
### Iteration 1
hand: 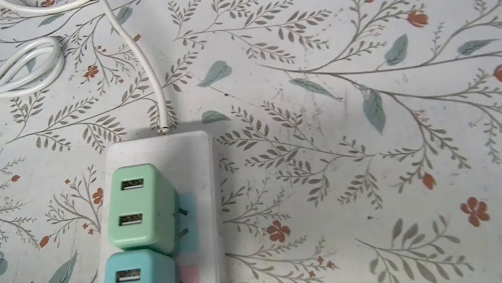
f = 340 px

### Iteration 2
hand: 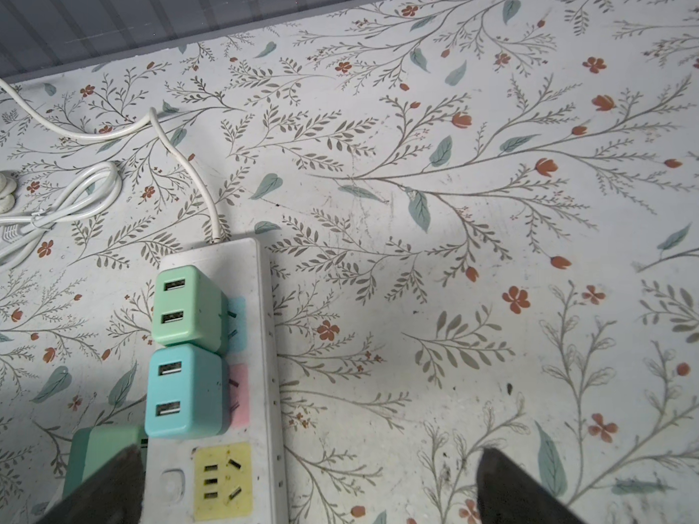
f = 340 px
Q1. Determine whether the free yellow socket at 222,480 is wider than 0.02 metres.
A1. yes

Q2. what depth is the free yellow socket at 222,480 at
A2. 0.190 metres

